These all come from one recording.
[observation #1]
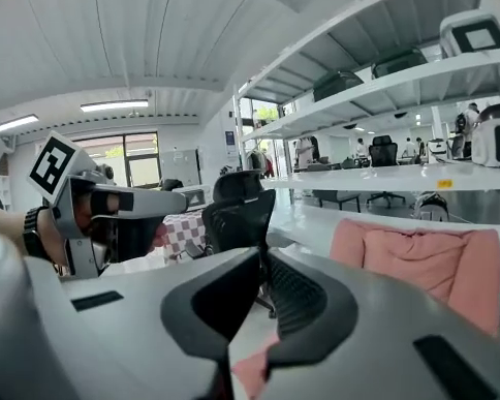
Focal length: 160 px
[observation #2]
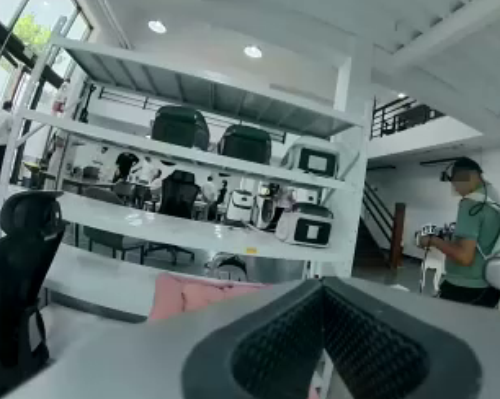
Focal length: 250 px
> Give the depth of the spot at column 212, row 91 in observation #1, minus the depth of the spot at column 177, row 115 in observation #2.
1.05 metres
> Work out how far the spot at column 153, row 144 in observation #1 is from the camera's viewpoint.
3.92 metres
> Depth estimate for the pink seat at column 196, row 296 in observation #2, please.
1.14 metres
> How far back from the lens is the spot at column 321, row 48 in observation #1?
0.61 metres
